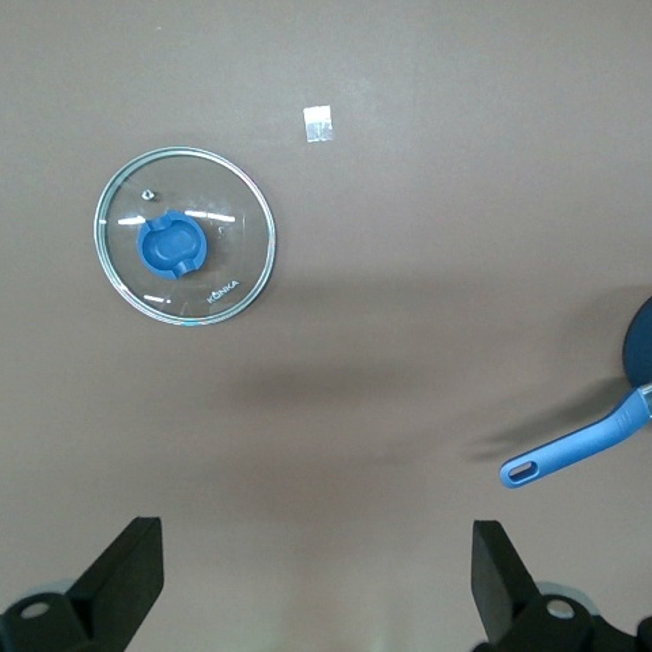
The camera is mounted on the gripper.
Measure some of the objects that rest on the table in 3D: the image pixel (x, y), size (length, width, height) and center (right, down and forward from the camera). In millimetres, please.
1. glass pot lid: [184, 235]; [166, 165, 56]; [-135, -76, 493] mm

